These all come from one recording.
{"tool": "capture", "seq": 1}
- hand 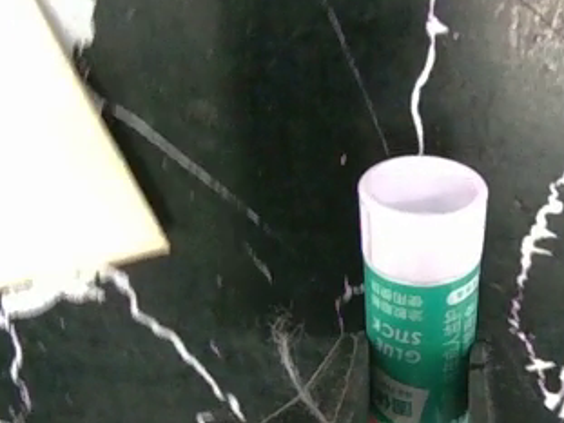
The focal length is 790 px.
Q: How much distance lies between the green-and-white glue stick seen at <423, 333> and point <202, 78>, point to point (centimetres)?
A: Just about 5.4cm.
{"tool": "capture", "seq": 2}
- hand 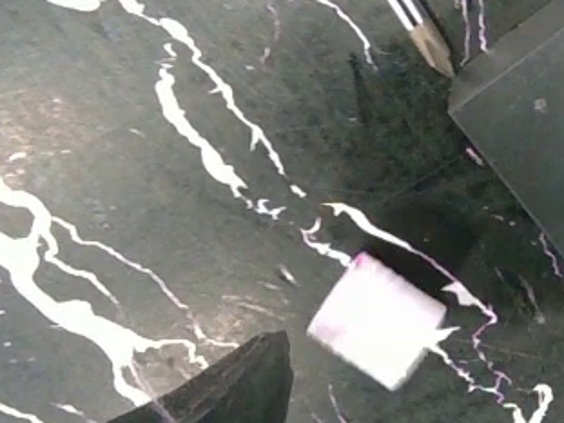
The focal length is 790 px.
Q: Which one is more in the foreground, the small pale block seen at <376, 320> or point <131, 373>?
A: The small pale block seen at <376, 320>.
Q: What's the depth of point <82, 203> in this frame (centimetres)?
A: The camera is 17.8cm from point <82, 203>.
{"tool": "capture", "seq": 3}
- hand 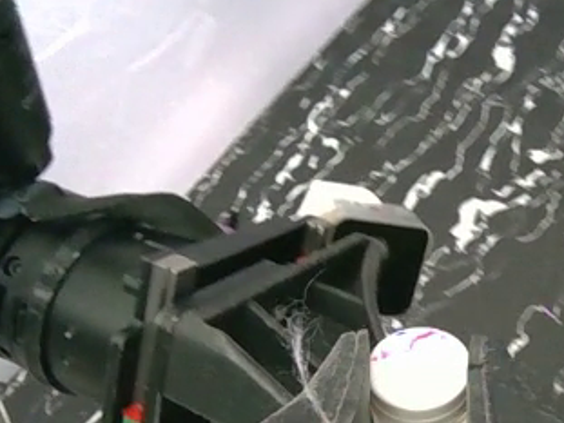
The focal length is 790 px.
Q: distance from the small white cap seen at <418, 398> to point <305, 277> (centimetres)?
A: Approximately 11.0cm.
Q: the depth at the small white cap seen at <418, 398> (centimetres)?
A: The depth is 12.3cm.
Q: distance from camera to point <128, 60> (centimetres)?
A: Roughly 68.7cm from the viewpoint.
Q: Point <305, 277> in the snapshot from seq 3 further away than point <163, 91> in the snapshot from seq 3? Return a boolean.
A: False
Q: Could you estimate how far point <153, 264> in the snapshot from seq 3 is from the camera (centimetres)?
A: Roughly 19.9cm.
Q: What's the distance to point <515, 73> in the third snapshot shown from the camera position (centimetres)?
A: I'd estimate 55.9cm.
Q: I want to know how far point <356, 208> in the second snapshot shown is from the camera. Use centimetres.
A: Somewhere near 16.4cm.
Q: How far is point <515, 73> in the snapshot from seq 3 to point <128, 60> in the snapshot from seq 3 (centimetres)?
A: Around 31.6cm, point to point.
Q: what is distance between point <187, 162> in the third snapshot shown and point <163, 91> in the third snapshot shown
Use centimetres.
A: Roughly 6.2cm.
